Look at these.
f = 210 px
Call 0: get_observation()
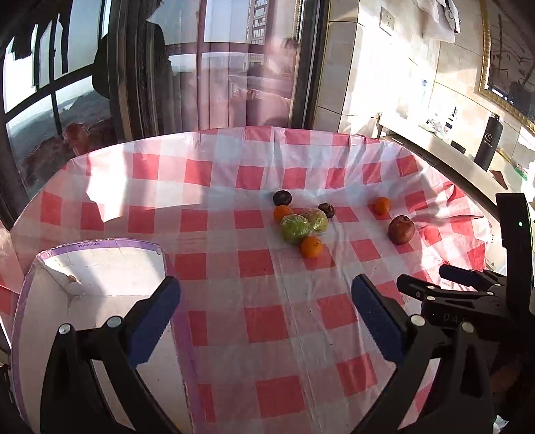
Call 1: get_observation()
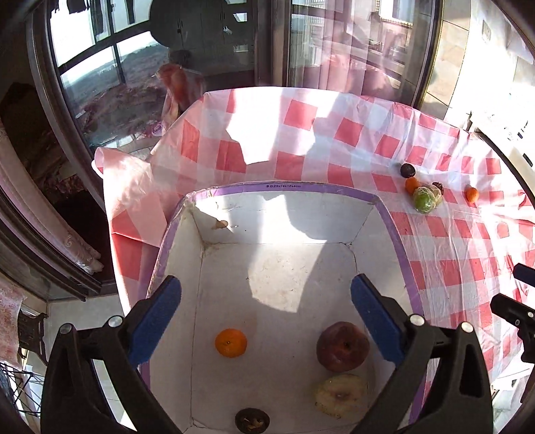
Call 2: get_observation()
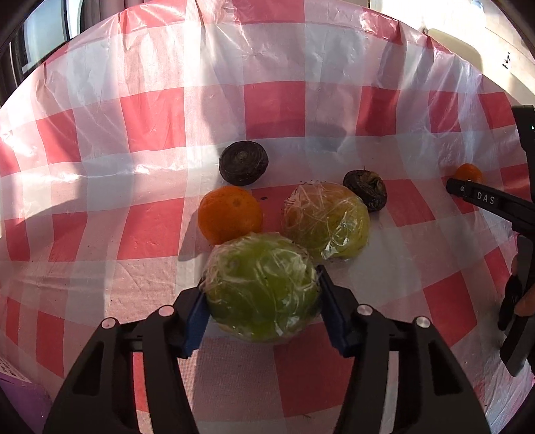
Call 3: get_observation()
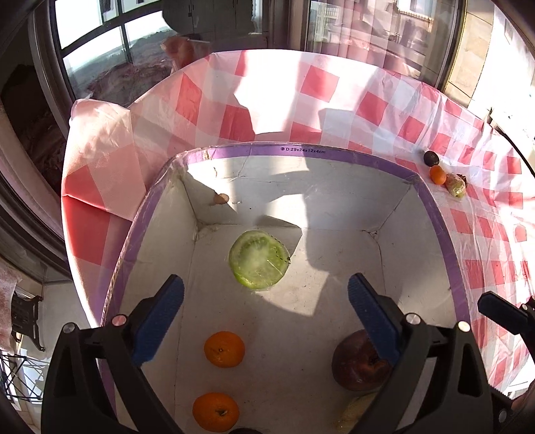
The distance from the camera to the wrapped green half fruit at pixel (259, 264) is 21 cm.
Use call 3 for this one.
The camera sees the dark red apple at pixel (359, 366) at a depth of 13 cm.
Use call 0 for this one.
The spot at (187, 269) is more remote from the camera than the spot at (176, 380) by 14 cm.
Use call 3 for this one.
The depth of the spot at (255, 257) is 21 cm.
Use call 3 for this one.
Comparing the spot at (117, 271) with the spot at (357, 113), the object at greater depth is the spot at (357, 113).
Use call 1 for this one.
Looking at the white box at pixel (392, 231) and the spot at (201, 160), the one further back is the spot at (201, 160).
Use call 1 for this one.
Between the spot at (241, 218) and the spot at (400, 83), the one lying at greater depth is the spot at (400, 83).
